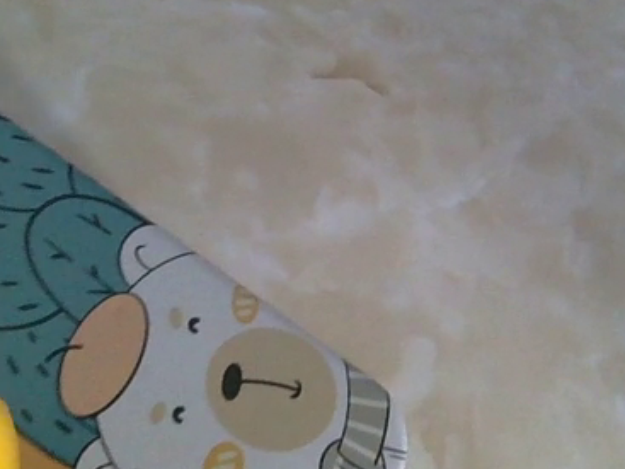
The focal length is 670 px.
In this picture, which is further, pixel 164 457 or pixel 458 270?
pixel 458 270

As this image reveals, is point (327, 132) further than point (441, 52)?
No

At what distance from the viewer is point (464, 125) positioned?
0.247 meters

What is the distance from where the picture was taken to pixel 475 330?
9.04 inches

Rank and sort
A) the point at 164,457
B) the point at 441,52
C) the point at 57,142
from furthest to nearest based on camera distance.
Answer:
the point at 441,52, the point at 57,142, the point at 164,457

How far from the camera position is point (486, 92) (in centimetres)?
25.4

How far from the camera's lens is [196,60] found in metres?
0.221

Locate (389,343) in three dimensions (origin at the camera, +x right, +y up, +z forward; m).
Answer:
(0.025, -0.035, 0.219)

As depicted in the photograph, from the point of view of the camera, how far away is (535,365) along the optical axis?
0.233m

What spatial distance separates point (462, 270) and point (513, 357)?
0.035 m

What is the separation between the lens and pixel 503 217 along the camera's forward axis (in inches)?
9.57

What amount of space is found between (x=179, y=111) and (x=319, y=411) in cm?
11.9

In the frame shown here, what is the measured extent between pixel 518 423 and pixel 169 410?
5.62 inches

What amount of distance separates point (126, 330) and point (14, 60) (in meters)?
0.119

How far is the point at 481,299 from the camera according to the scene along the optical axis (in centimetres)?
23.3

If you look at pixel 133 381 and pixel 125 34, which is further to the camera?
pixel 125 34

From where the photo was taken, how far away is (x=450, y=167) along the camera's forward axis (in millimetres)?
241

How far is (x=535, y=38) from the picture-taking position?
26.8 cm

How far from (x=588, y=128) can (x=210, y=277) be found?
194 mm

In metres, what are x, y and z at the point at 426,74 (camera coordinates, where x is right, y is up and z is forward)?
(0.043, 0.060, 0.247)

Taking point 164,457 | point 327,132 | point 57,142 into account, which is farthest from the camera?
point 327,132

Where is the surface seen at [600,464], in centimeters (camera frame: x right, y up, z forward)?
(10.0, -8.0, 23.2)
